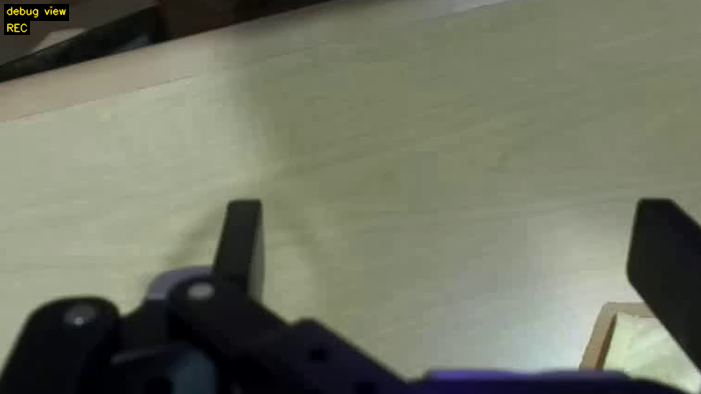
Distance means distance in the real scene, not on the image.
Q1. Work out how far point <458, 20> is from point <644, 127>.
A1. About 13.6 centimeters

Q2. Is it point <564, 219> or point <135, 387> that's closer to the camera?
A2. Point <135, 387>

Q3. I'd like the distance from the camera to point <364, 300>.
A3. About 46.7 centimeters

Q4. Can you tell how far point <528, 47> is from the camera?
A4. About 43.4 centimeters

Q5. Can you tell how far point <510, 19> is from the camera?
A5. About 43.2 centimeters

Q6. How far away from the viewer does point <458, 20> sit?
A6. About 43.3 centimeters

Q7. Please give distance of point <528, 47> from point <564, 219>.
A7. About 11.4 centimeters

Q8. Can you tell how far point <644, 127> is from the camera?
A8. About 43.9 centimeters

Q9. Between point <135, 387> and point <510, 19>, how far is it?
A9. About 37.9 centimeters

